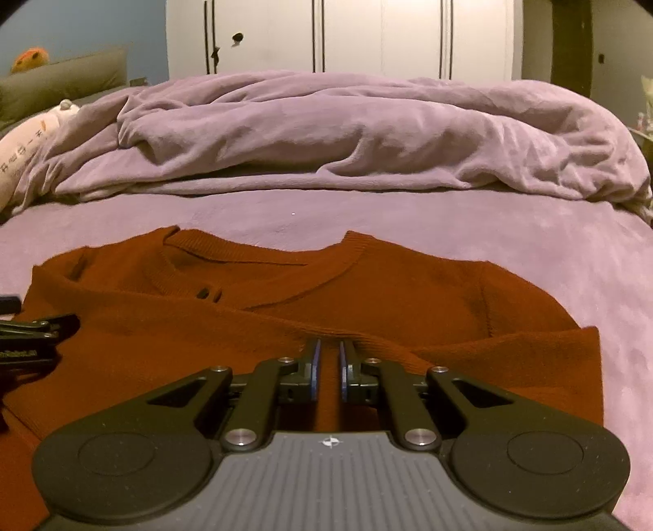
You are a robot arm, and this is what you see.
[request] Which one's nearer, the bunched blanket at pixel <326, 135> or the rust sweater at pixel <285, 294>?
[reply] the rust sweater
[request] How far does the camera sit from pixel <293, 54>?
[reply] 1.612 metres
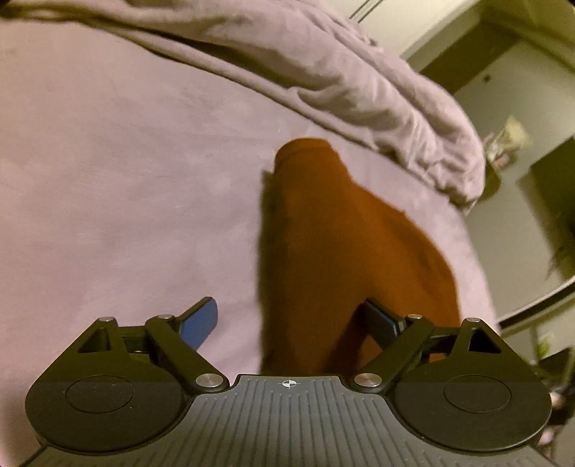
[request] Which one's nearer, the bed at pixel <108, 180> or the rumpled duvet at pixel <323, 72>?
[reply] the bed
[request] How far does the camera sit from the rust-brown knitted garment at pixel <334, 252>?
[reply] 0.168 metres
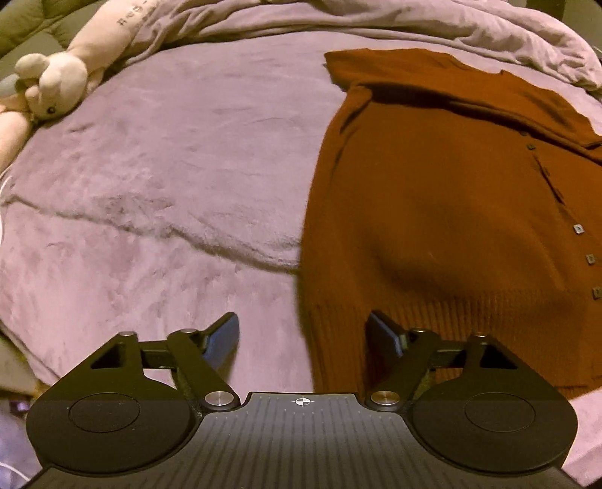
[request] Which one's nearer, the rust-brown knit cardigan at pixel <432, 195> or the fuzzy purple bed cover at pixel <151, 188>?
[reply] the rust-brown knit cardigan
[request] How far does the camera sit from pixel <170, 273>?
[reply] 0.182 metres
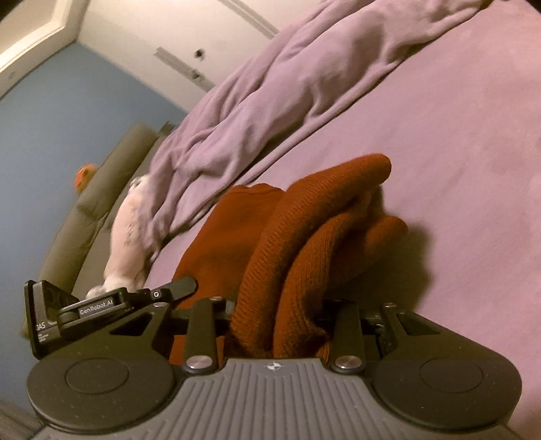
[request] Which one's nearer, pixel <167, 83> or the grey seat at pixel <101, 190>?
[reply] the grey seat at pixel <101, 190>
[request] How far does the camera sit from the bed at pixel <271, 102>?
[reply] 0.440 metres
